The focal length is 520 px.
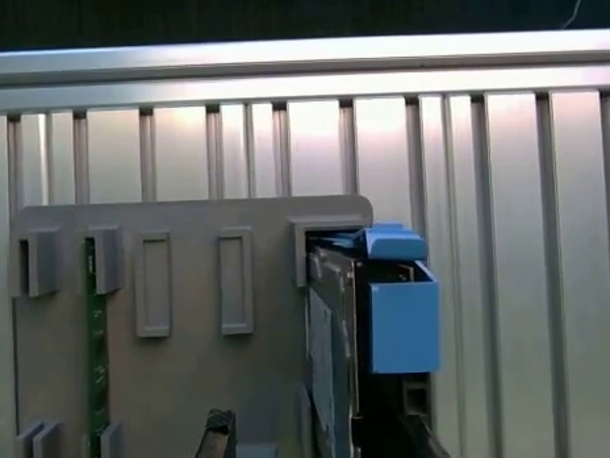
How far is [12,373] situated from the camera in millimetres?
296

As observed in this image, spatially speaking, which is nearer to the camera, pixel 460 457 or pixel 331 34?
pixel 460 457

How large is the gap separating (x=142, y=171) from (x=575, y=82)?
26.6 centimetres

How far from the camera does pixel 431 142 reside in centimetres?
31.3

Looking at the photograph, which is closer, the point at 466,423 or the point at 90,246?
the point at 90,246

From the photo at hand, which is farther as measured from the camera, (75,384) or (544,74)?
(544,74)

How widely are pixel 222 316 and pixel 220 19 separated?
95.5 cm

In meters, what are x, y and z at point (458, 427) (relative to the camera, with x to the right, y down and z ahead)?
(0.090, 0.117, 0.314)

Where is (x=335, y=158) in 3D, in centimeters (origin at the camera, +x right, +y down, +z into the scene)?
(1.8, -4.2, 30.9)

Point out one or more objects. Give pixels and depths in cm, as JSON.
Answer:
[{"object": "blue bracket", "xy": [401, 315], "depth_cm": 13.3}, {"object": "green memory stick", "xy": [97, 377], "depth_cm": 27.9}]

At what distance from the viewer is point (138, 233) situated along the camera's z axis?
289mm

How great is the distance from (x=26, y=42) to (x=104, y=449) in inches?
42.22

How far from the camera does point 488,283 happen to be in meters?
0.316

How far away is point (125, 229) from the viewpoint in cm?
29.1

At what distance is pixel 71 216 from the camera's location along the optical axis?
29.1 cm

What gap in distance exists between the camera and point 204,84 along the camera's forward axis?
0.304 metres

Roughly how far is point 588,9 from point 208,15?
33.02 inches

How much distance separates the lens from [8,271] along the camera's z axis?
295mm
